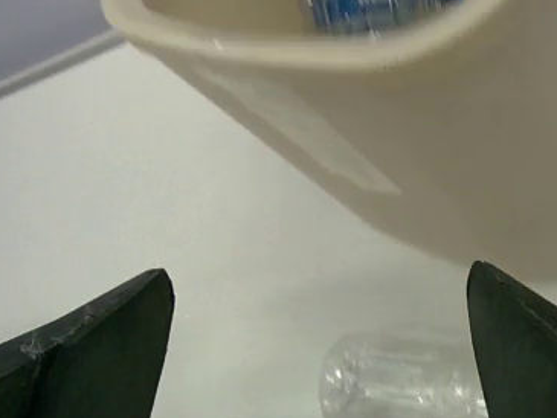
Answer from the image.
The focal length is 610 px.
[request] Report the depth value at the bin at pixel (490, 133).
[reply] 21.9 cm
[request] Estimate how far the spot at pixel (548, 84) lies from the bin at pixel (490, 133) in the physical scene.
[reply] 2.7 cm
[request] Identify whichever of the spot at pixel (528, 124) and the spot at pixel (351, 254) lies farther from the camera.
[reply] the spot at pixel (351, 254)
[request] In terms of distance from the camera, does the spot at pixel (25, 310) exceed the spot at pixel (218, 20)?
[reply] yes
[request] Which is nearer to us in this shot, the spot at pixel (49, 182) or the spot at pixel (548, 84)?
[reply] the spot at pixel (548, 84)
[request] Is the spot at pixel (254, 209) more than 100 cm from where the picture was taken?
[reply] no
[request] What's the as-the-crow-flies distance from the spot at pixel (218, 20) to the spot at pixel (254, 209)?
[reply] 24.5 cm
